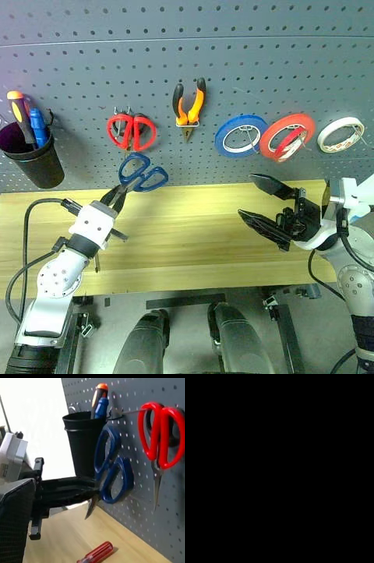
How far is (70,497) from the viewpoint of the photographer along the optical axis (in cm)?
35.0

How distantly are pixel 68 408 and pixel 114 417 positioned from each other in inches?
10.24

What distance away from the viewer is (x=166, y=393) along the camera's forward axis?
0.330m

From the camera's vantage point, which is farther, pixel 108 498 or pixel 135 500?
pixel 135 500

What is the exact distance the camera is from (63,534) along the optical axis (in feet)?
2.145

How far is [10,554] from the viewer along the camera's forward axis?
0.075m

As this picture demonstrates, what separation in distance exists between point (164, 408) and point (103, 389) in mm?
182

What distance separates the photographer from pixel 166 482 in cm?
39.2

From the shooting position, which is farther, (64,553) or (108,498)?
(64,553)

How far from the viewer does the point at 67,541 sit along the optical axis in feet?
2.027

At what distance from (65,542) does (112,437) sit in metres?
0.317

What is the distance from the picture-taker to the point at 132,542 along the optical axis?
552 mm

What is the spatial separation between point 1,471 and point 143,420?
8.12 inches

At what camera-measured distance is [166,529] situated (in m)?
0.443

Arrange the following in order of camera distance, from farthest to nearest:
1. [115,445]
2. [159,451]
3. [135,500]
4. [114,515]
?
1. [114,515]
2. [135,500]
3. [115,445]
4. [159,451]

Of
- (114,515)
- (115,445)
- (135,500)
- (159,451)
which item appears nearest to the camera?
(159,451)

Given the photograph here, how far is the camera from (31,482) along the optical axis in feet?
0.322

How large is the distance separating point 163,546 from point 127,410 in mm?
260

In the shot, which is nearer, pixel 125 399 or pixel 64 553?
pixel 125 399

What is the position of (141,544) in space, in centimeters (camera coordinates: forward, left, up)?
(53.8, -10.5, -15.8)

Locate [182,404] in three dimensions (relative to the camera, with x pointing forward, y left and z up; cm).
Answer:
(31.0, -11.1, 8.3)

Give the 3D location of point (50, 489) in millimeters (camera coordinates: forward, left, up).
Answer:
(344, 56, -26)

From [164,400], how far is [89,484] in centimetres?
15.7
